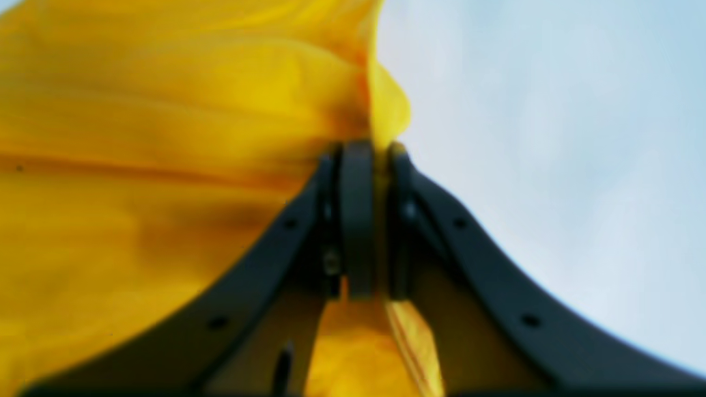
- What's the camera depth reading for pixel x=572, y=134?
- 181 mm
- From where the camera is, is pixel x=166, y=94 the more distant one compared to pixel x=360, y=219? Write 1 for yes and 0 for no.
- 1
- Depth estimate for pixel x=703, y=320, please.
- 178 mm
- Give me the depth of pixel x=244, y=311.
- 62 mm
